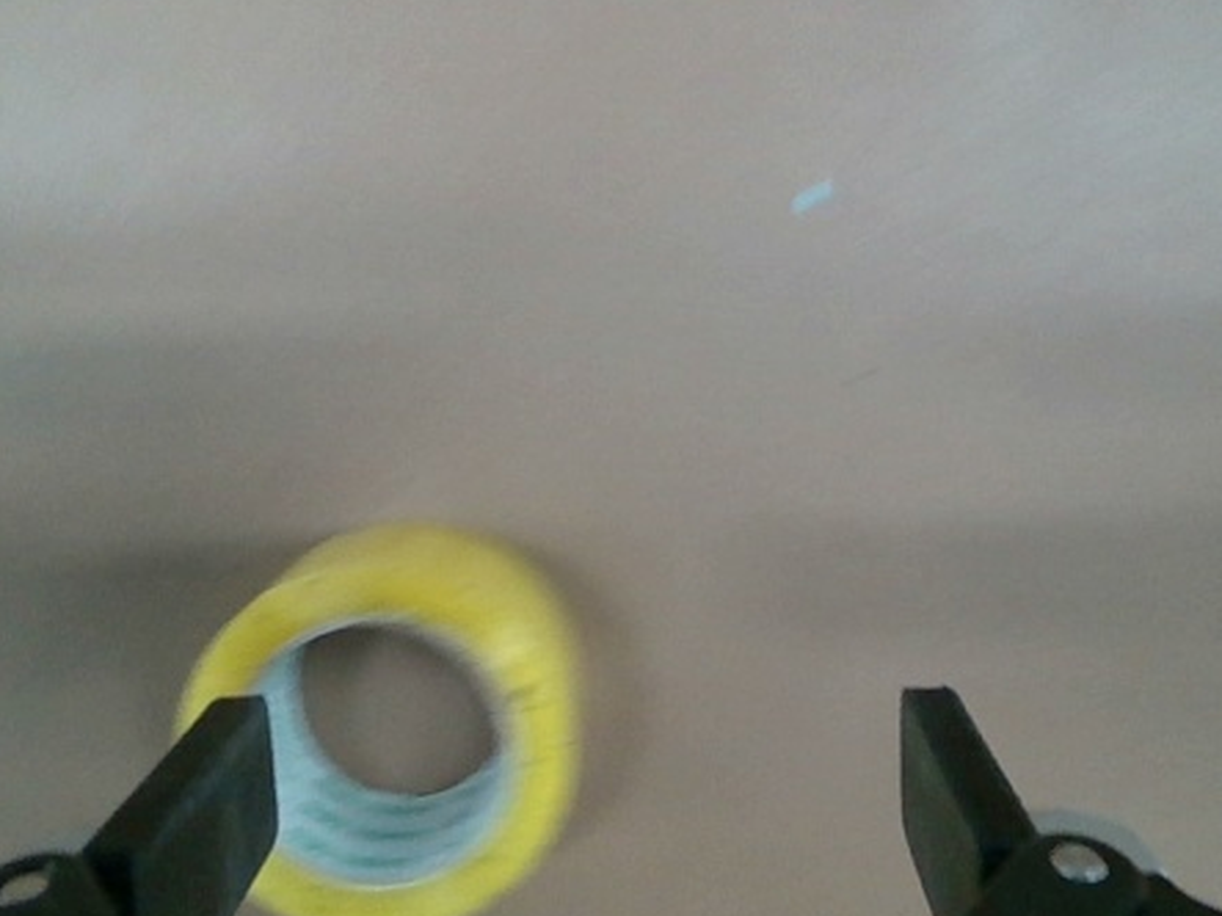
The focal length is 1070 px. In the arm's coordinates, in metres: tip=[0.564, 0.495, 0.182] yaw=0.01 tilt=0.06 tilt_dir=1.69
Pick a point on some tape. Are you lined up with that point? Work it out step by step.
Tape: pixel (376, 864)
Going straight down, the gripper lands at: (628, 470)
Gap right in the image: about -0.073 m
Gap up in the image: about -0.107 m
Image right, in the arm's axes = (cos(yaw), sin(yaw)) = (cos(0.01), sin(0.01)) = (1.000, 0.010)
Image up, in the arm's axes = (-sin(yaw), cos(yaw)) = (-0.010, 1.000)
Move = gap right * image right + gap up * image up = -0.073 * (1.000, 0.010) + (-0.107) * (-0.010, 1.000) = (-0.072, -0.108) m
Target = tip + move = (0.564, 0.495) + (-0.072, -0.108) = (0.492, 0.387) m
Distance to move = sqrt((-0.072)^2 + (-0.108)^2) = 0.130 m
Lined up (within 0.02 m)? 0.130 >= 0.02, so no
